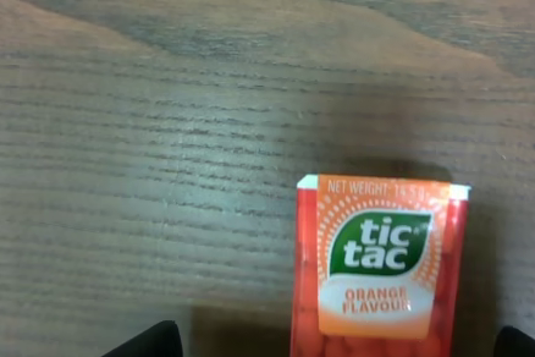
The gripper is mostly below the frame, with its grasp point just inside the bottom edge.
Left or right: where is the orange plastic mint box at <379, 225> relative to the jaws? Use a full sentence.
To line up with the orange plastic mint box at <379, 225>, the gripper must shift right.
